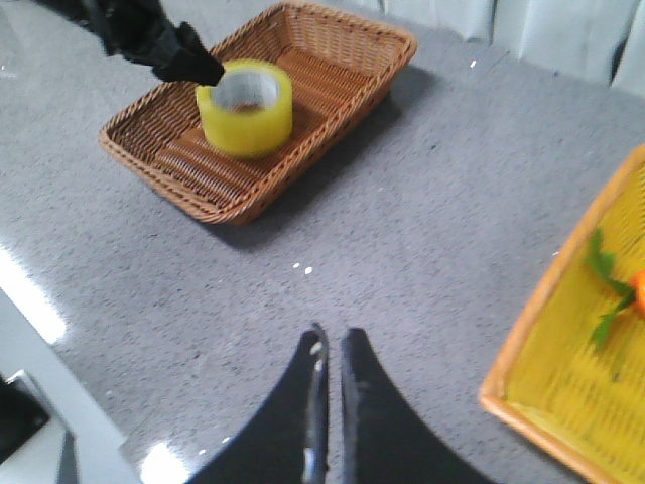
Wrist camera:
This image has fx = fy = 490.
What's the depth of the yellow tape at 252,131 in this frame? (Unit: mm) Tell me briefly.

The yellow tape at 252,131 appears at a camera distance of 560 mm.

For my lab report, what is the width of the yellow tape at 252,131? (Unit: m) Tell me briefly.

The yellow tape at 252,131 measures 0.108 m across.

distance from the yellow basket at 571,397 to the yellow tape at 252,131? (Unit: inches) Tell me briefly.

distance from the yellow basket at 571,397 to the yellow tape at 252,131 is roughly 15.9 in

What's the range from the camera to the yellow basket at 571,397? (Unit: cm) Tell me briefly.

Looking through the camera, the yellow basket at 571,397 is about 37.7 cm away.

